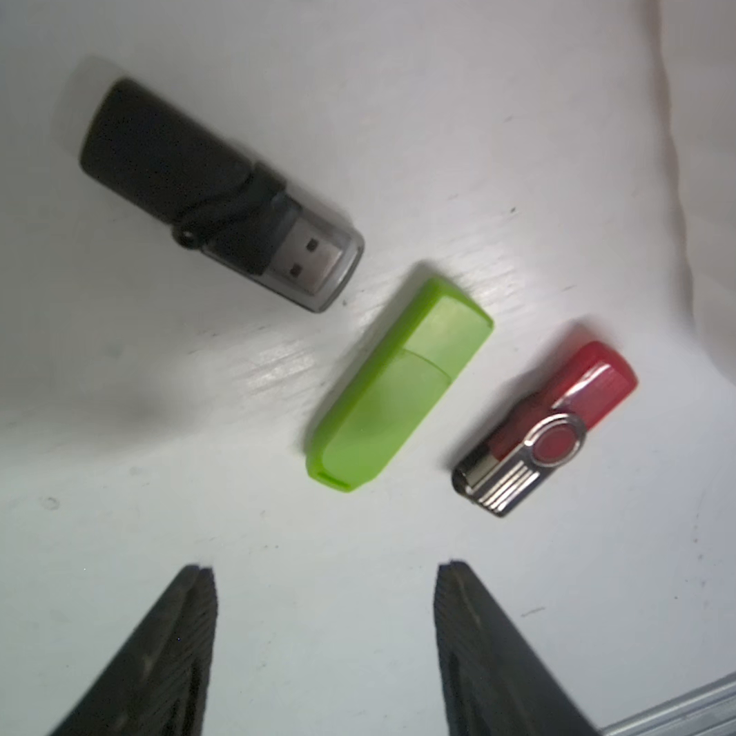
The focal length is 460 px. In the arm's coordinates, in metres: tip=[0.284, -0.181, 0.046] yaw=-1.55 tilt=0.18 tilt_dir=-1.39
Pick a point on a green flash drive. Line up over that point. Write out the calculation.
Green flash drive: pixel (400, 383)
Spot straight below the gripper: (313, 478)
Offset right in the picture ≈ 0.021 m
Offset up in the picture ≈ 0.026 m
Picture right, in the arm's axes = (cos(yaw), sin(yaw)) = (cos(-1.55), sin(-1.55)) = (0.021, -1.000)
Picture up, in the arm's axes = (-sin(yaw), cos(yaw)) = (1.000, 0.021)
Move = offset right × picture right + offset up × picture up = 0.021 × (0.021, -1.000) + 0.026 × (1.000, 0.021) = (0.026, -0.020) m
Goal = tip + move = (0.284, -0.181) + (0.026, -0.020) = (0.310, -0.201) m
Distance to move = √(0.026² + (-0.020)²) = 0.033 m
Lined up before the move (within 0.02 m)? 0.033 ≥ 0.02, so no
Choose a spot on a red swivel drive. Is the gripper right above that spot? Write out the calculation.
Red swivel drive: pixel (545, 429)
Spot straight below the gripper: (313, 478)
Offset right in the picture ≈ 0.061 m
Offset up in the picture ≈ 0.009 m
Picture right, in the arm's axes = (cos(yaw), sin(yaw)) = (cos(-1.55), sin(-1.55)) = (0.021, -1.000)
Picture up, in the arm's axes = (-sin(yaw), cos(yaw)) = (1.000, 0.021)
Move = offset right × picture right + offset up × picture up = 0.061 × (0.021, -1.000) + 0.009 × (1.000, 0.021) = (0.010, -0.061) m
Goal = tip + move = (0.284, -0.181) + (0.010, -0.061) = (0.294, -0.242) m
Distance to move = √(0.010² + (-0.061)²) = 0.062 m
Lined up (within 0.02 m)? 0.062 ≥ 0.02, so no
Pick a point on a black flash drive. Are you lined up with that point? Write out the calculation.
Black flash drive: pixel (206, 190)
Spot straight below the gripper: (313, 478)
Offset right in the picture ≈ -0.020 m
Offset up in the picture ≈ 0.070 m
Picture right, in the arm's axes = (cos(yaw), sin(yaw)) = (cos(-1.55), sin(-1.55)) = (0.021, -1.000)
Picture up, in the arm's axes = (-sin(yaw), cos(yaw)) = (1.000, 0.021)
Move = offset right × picture right + offset up × picture up = -0.020 × (0.021, -1.000) + 0.070 × (1.000, 0.021) = (0.070, 0.021) m
Goal = tip + move = (0.284, -0.181) + (0.070, 0.021) = (0.354, -0.160) m
Distance to move = √(0.070² + 0.021²) = 0.073 m
Lined up (within 0.02 m)? 0.073 ≥ 0.02, so no
